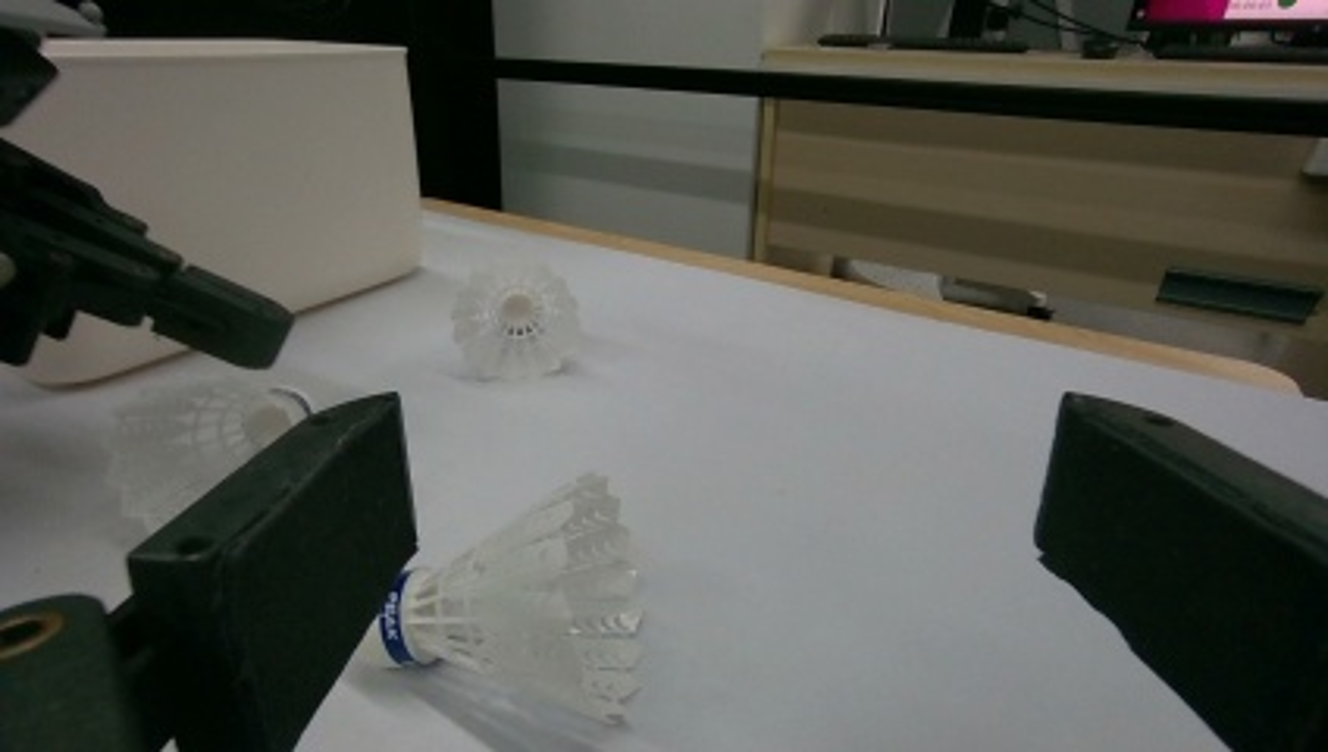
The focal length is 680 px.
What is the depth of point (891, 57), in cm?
129.6
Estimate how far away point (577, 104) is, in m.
1.649
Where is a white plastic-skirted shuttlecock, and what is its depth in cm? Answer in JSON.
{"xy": [195, 427], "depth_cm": 23.7}
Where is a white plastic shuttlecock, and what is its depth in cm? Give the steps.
Position in the image: (515, 314)
Edge pixels: (455, 321), (577, 321)
Size in pixels = 577 − 455 = 122 px
Real size ≈ 6.1 cm
Depth = focal length × real size / size in pixels = 680 × 6.1 / 122 = 34.0 cm
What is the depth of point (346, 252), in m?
0.426
